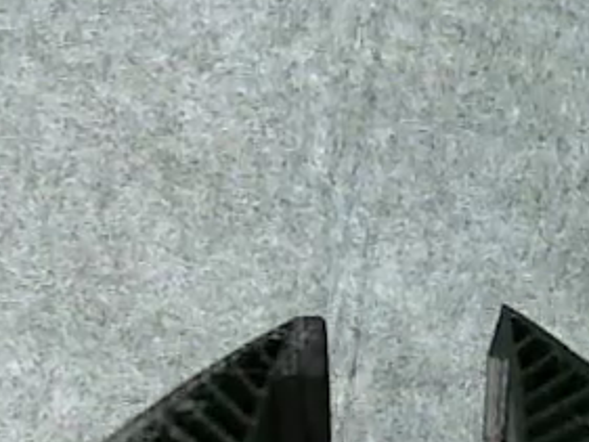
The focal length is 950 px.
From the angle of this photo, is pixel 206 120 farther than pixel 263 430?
Yes

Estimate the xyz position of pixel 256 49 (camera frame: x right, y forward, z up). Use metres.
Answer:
(-0.010, 0.246, 0.044)

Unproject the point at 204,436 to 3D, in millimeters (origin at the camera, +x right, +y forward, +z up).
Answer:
(-10, 110, -24)

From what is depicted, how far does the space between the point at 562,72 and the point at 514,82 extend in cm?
1.2

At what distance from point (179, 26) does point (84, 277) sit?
0.071 m

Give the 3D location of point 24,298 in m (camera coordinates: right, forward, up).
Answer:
(-0.072, 0.263, -0.021)

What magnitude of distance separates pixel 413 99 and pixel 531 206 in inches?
1.54

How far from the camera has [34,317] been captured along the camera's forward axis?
262 millimetres

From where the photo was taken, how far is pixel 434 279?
233 mm

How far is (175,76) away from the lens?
0.828ft

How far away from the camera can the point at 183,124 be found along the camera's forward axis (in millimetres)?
252

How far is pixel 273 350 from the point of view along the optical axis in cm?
12.9

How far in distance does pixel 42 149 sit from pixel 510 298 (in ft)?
0.426

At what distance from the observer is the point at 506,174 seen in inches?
9.00

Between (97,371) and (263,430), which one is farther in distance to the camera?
(97,371)

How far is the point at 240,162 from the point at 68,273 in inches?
2.19

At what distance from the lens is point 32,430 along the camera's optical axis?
0.858 feet

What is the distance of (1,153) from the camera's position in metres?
0.265

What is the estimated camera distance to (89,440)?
0.257 metres

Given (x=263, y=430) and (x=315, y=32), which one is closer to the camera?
(x=263, y=430)

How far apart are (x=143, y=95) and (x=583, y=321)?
126 mm
